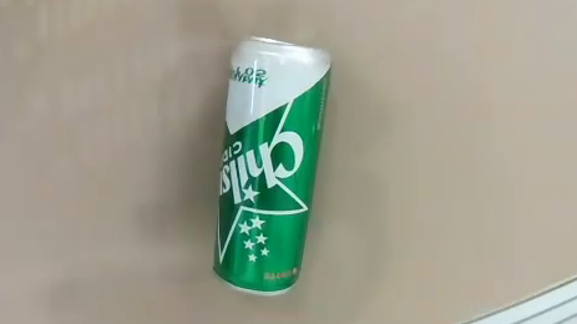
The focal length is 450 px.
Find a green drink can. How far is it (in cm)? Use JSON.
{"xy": [278, 77], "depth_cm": 20.6}
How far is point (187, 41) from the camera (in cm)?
24.5
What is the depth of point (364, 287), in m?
0.310
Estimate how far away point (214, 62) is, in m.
0.250
